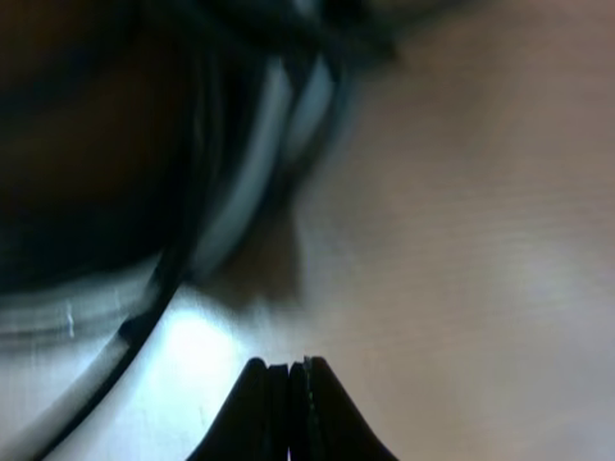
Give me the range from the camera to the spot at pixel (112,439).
11 centimeters
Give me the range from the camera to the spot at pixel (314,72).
9 centimeters
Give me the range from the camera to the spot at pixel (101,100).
8 centimeters
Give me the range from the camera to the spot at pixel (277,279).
10 centimeters
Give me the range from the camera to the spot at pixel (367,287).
11 centimeters
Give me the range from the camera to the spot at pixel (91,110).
8 centimeters
